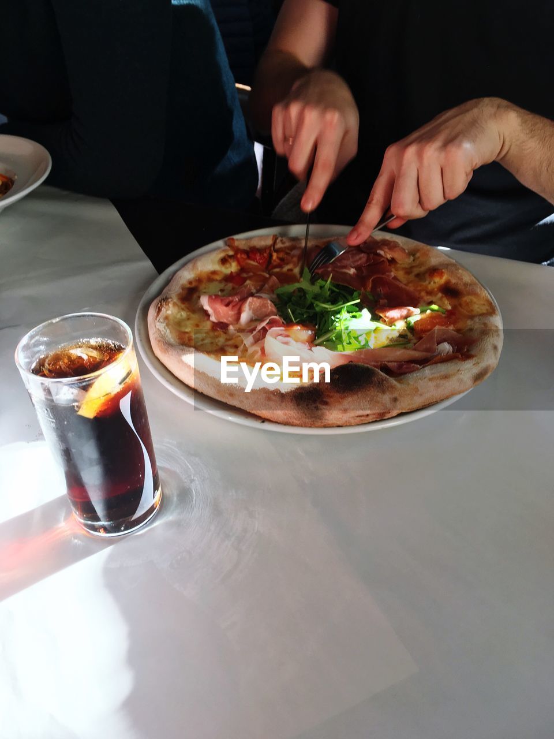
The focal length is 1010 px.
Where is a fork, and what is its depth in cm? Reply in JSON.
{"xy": [337, 249], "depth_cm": 91.2}
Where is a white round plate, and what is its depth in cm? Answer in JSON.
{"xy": [232, 410], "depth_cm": 76.5}
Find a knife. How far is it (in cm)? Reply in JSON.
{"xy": [305, 245], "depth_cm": 93.1}
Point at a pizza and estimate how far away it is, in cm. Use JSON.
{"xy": [325, 328], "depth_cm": 84.3}
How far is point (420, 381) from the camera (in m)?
0.765
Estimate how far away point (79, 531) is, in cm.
68.3
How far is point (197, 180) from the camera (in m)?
1.237
